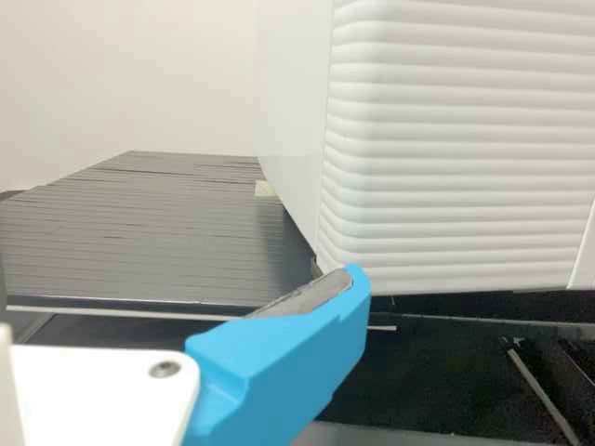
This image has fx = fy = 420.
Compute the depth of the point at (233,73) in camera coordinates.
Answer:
0.854 m
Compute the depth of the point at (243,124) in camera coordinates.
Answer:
0.883 m
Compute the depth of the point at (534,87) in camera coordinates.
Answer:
0.219 m
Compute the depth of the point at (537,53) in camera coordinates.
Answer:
0.212 m
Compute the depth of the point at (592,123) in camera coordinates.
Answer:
0.229 m
